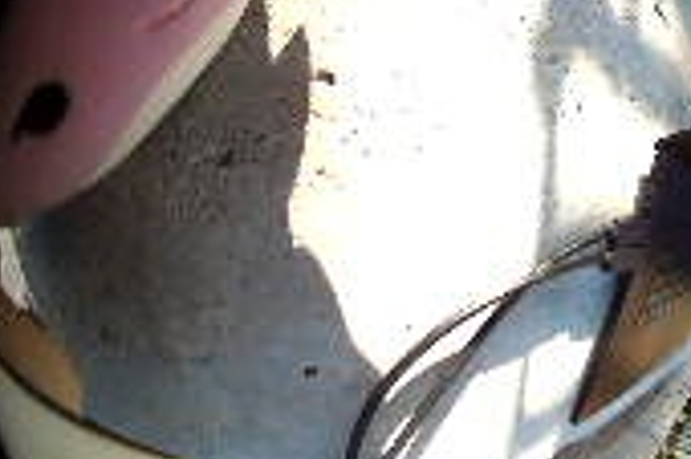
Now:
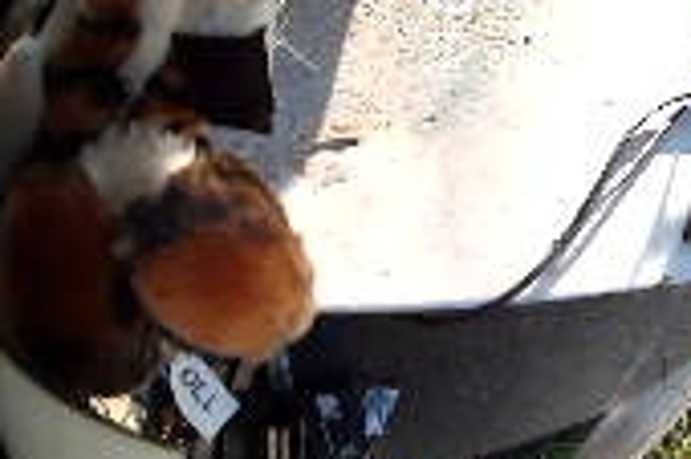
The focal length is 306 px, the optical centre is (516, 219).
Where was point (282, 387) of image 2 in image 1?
out of view
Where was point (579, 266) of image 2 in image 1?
out of view
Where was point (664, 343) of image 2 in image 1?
hidden
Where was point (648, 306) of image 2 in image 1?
hidden
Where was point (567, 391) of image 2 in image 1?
out of view
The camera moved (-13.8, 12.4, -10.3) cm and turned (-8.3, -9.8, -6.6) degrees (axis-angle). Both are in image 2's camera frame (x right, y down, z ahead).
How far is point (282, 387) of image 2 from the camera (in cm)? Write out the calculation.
In image 1: out of view, so can't triangulate
Depth by eye ≈ 37.6 cm
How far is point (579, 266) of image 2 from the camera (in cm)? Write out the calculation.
In image 1: out of view, so can't triangulate
Depth by eye ≈ 29.7 cm
